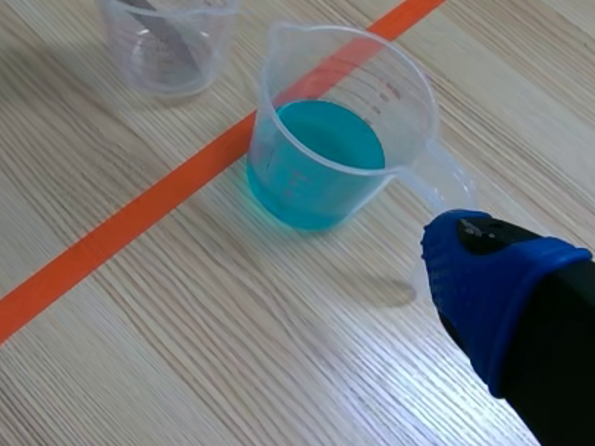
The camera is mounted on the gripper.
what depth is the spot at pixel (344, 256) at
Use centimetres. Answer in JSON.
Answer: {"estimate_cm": 35.5}
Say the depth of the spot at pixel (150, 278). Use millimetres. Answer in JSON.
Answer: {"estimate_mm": 327}
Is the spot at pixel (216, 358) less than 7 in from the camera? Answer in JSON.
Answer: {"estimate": false}
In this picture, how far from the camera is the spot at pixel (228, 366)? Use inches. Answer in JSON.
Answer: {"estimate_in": 12.4}
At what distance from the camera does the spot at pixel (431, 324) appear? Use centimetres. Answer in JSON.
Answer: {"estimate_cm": 34.6}
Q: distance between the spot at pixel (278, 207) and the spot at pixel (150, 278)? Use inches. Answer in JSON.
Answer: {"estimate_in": 3.3}
